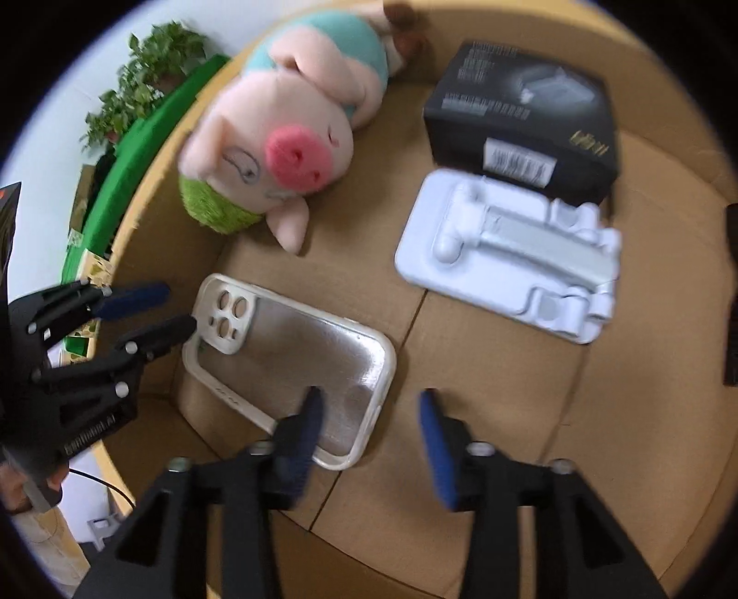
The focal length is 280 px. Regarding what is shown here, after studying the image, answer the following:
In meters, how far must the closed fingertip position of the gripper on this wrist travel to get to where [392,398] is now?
0.03

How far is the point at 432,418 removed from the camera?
0.10 meters

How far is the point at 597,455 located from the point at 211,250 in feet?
0.97

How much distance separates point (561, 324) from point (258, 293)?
0.603 ft

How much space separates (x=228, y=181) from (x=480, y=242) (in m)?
0.14

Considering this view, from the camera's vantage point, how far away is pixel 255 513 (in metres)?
0.05

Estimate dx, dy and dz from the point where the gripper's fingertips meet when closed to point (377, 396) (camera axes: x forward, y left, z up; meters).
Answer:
(0.015, -0.002, -0.004)

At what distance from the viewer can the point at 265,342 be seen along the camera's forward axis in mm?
186

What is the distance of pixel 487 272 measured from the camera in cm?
13.3

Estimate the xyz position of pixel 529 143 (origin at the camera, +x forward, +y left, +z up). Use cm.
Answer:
(11.0, -8.2, 9.1)

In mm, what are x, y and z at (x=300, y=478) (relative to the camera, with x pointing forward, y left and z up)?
(75, 22, -48)

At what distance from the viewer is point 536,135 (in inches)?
4.13

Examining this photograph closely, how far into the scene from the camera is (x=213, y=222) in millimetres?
150

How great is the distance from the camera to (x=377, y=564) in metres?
0.13

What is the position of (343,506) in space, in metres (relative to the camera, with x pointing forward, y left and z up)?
(0.148, 0.017, -0.115)

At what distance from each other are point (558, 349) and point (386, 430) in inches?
4.06

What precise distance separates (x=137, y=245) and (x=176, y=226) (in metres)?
0.03

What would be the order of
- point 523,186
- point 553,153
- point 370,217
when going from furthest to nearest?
point 370,217, point 523,186, point 553,153

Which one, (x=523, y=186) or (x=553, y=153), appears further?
(x=523, y=186)

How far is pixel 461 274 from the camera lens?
0.14 meters

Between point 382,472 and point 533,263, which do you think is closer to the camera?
point 533,263

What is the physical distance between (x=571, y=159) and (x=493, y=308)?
9.3 cm

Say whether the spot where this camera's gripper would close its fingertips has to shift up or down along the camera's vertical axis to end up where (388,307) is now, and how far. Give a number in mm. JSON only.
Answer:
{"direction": "up", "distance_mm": 43}

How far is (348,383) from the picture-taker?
0.525 feet

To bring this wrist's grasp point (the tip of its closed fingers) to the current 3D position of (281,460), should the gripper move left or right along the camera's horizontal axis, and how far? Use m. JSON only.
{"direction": "left", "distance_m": 0.028}

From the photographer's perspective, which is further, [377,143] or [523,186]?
[377,143]

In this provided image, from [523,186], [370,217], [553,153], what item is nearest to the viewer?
[553,153]
